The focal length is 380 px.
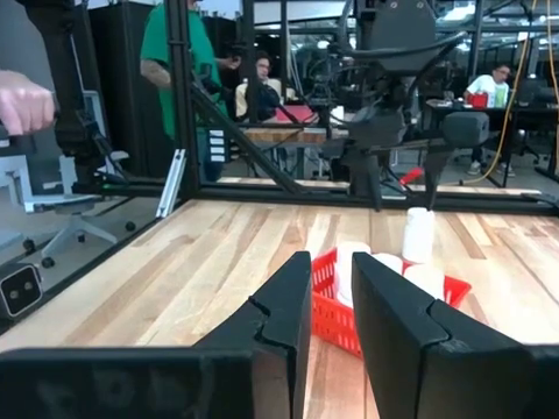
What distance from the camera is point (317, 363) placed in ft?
1.121

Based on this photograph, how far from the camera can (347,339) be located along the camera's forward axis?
34.2cm

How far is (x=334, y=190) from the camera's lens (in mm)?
800

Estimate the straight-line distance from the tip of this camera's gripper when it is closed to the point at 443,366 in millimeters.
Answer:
54

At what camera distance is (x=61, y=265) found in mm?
2241

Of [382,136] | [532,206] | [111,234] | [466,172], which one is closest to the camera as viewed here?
[382,136]

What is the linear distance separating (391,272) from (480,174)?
3.869 m

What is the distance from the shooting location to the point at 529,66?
3461 millimetres

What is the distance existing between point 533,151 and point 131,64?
11.822 feet

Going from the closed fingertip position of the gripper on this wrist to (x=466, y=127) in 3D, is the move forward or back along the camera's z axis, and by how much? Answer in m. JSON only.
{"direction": "forward", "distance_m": 0.269}

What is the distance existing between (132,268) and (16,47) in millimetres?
4012

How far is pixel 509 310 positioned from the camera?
407 mm

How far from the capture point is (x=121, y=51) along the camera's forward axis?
2.900 m

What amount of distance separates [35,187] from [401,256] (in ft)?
7.851

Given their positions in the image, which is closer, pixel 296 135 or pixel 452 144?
pixel 452 144

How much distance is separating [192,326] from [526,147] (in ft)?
13.015

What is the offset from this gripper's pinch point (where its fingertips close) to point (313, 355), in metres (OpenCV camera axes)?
(0.015, 0.118, 0.243)

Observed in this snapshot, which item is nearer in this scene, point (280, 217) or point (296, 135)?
point (280, 217)

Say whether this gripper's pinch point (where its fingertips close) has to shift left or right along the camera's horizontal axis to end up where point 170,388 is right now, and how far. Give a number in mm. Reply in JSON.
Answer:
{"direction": "left", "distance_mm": 27}

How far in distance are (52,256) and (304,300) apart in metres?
2.679

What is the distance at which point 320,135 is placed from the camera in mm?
1698

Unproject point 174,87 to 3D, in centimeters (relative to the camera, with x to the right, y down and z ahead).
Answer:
(-20.0, -23.3, 73.8)

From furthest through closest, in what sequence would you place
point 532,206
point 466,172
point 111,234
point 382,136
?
point 466,172, point 111,234, point 532,206, point 382,136

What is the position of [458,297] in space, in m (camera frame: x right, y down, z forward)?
(0.170, 0.084, 0.349)

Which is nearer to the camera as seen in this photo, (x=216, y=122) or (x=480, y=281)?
(x=480, y=281)

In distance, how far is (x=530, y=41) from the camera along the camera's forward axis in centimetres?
341.1

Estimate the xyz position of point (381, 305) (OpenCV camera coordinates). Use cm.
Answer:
(2.2, 2.0, 8.0)
